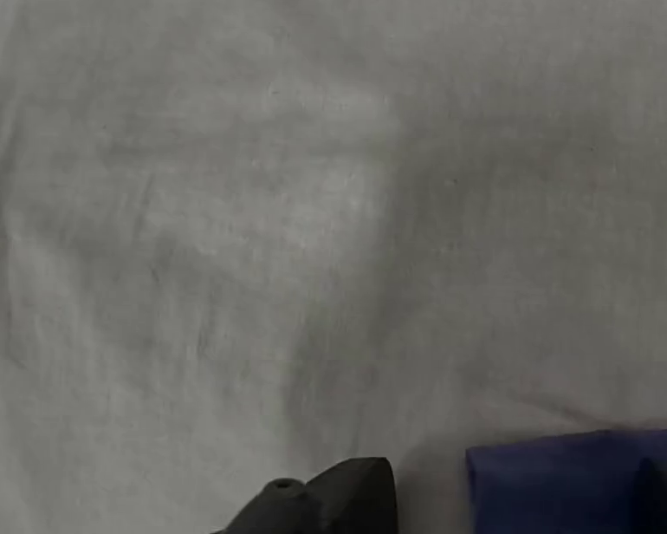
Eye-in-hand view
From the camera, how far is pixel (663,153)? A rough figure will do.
0.11m.

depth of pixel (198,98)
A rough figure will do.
0.16m.

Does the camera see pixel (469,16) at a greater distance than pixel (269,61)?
No.

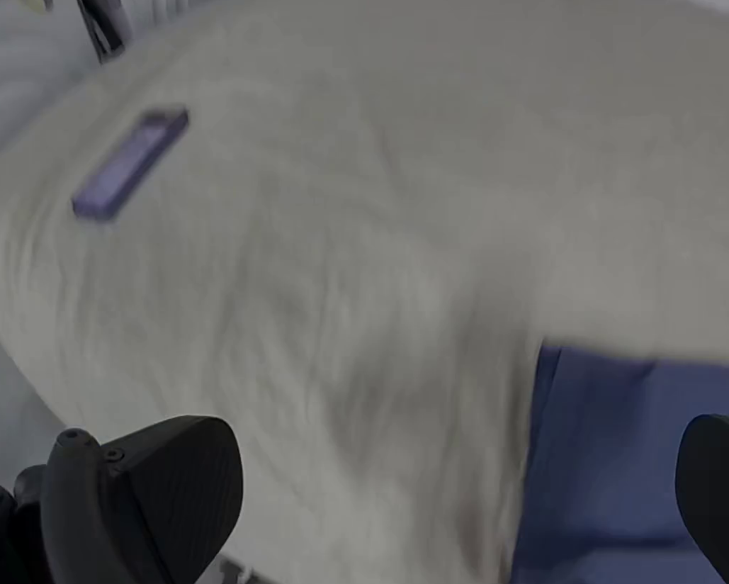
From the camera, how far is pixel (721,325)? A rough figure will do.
0.21m.

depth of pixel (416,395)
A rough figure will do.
0.23m.

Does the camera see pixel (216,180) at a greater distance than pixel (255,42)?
No.

